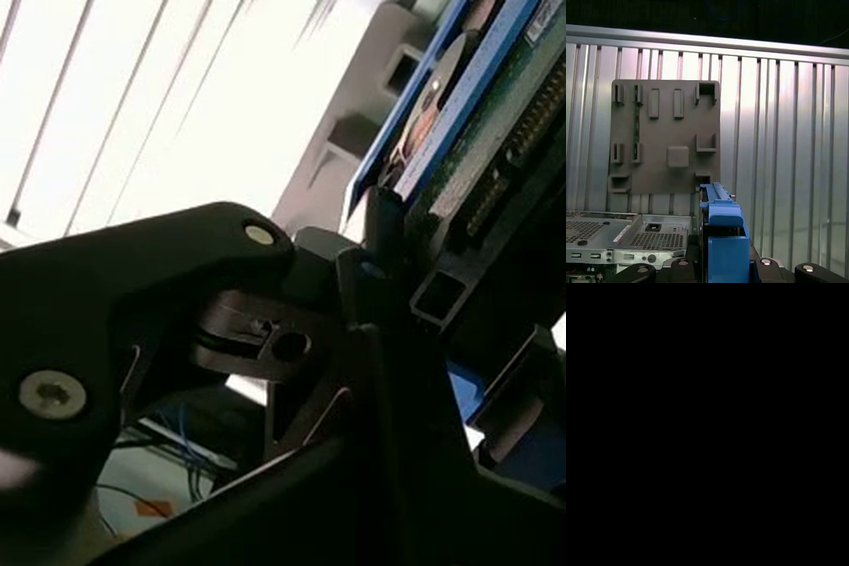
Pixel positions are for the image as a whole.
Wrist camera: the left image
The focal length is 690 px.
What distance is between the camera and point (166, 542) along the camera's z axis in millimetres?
67

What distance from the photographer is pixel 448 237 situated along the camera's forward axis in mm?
121

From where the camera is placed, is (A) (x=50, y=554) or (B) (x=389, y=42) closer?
(A) (x=50, y=554)

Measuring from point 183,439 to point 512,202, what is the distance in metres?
1.395

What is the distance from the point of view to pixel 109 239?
99 mm

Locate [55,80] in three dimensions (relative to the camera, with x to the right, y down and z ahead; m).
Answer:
(-0.144, -0.129, 0.471)

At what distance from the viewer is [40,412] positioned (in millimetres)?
72

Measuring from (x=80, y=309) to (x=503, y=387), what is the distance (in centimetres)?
7.8

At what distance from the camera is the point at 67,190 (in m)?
0.508

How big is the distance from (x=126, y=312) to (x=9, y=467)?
0.026 m

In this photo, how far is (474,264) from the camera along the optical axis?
0.395 feet

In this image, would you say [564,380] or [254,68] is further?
[254,68]

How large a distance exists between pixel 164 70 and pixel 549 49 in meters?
0.374

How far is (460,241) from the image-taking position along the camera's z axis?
0.120 metres

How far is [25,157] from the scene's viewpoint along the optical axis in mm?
502

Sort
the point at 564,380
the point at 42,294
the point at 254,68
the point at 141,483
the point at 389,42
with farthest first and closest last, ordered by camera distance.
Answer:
the point at 141,483, the point at 254,68, the point at 389,42, the point at 564,380, the point at 42,294

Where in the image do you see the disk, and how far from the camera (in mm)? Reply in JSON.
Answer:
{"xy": [557, 77], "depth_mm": 106}

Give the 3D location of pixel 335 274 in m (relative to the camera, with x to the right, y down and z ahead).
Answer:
(0.009, -0.001, 0.120)
